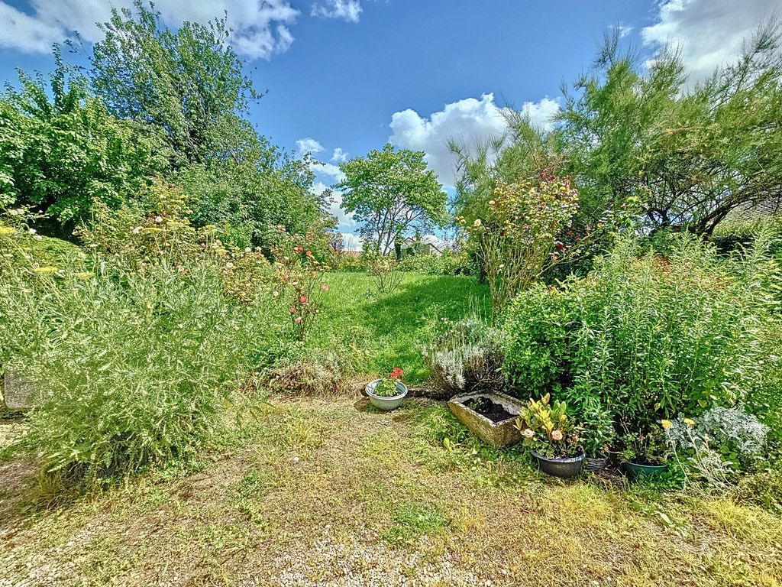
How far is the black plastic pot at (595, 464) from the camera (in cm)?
208.0
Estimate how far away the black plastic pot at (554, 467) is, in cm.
203.3
